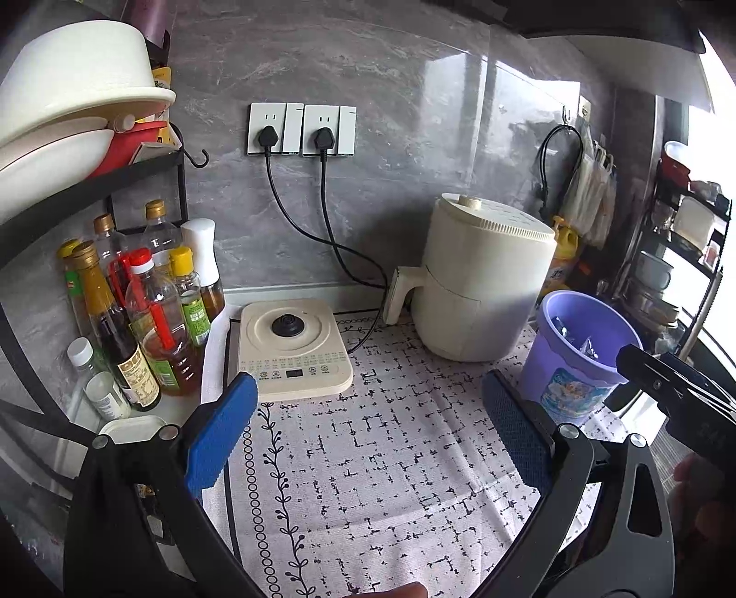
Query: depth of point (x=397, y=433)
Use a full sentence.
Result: The estimated depth of point (x=397, y=433) from the camera is 35.0 cm.
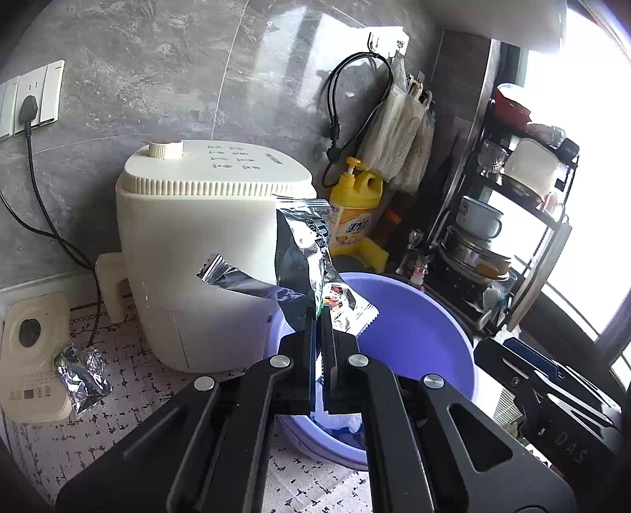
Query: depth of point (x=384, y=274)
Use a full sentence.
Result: The estimated depth of point (x=384, y=274) from the camera is 60.4 cm.
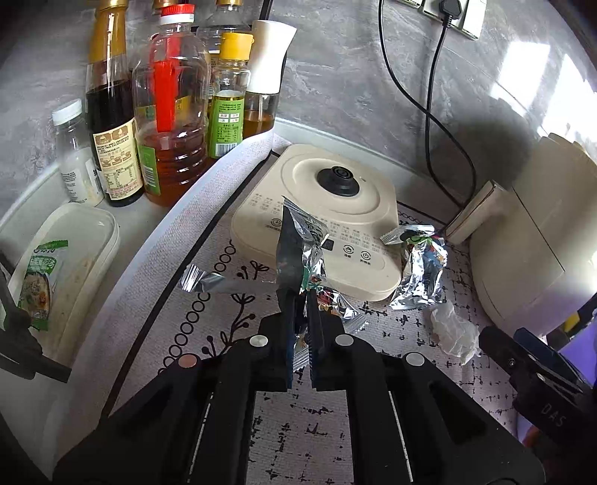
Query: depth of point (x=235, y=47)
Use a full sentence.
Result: The estimated depth of point (x=235, y=47) from the camera is 17.1 cm.
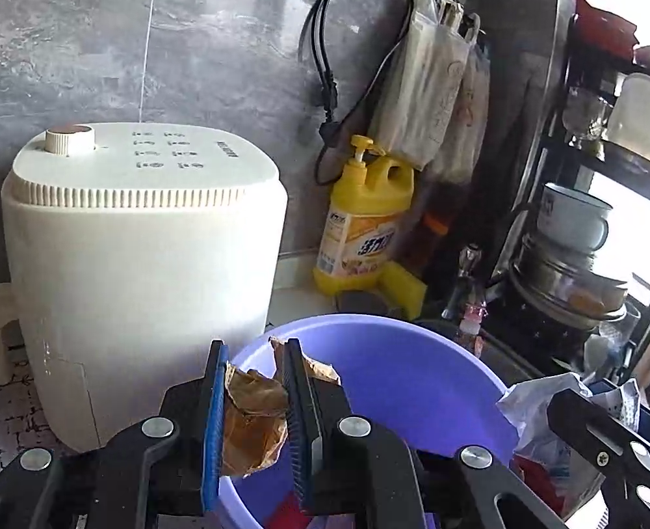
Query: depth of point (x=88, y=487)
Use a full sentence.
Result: The estimated depth of point (x=88, y=487) from the camera is 6.1 cm.
